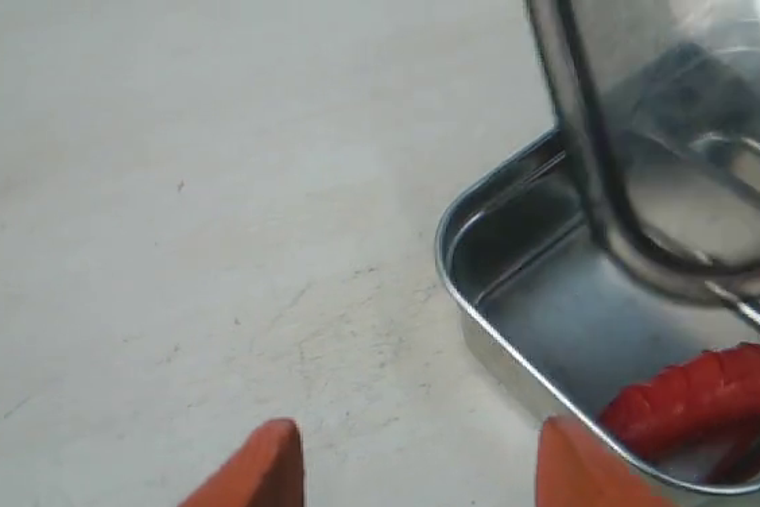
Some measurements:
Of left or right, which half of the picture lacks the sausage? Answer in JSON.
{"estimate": "left"}

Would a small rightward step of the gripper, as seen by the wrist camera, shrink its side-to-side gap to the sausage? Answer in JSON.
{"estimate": "yes"}

